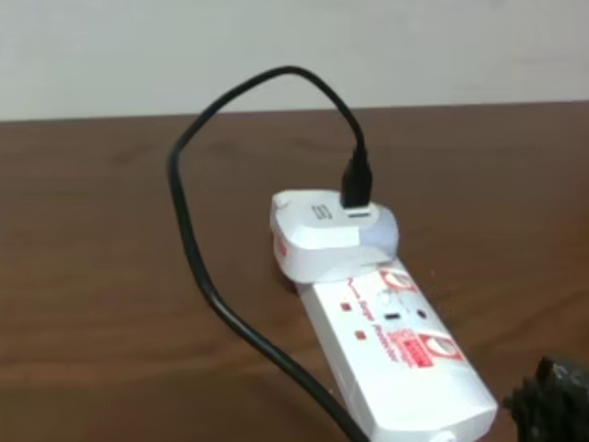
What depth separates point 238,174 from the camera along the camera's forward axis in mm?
506

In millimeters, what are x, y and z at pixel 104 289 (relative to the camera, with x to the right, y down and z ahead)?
(-117, 42, 366)

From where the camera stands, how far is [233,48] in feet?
1.94

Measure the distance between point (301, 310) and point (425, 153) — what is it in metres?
0.26

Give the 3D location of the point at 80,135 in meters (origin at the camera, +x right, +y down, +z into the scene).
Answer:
(-0.201, -0.081, 0.552)

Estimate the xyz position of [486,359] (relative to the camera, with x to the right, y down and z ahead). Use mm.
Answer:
(102, 75, 353)

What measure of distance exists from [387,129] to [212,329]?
1.083 feet

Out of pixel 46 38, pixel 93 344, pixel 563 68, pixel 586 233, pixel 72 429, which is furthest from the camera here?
pixel 563 68

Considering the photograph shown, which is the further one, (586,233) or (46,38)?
(46,38)

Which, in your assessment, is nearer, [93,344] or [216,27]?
[93,344]

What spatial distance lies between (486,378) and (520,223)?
17.3 cm

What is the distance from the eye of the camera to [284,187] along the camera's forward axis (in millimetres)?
493

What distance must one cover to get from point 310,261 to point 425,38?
0.38 meters

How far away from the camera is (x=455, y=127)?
624mm

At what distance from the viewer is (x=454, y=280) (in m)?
0.41

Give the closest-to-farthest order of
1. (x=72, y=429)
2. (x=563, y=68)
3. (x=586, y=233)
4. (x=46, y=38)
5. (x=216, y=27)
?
(x=72, y=429) < (x=586, y=233) < (x=46, y=38) < (x=216, y=27) < (x=563, y=68)

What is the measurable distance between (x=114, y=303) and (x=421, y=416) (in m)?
0.18

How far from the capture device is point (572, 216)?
0.50 m

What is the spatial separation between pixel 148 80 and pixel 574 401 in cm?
55.2

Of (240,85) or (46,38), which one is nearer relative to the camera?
(46,38)

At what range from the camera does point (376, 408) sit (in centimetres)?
28.5

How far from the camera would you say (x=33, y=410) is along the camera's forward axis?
0.29 meters

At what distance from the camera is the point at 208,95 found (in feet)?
2.00
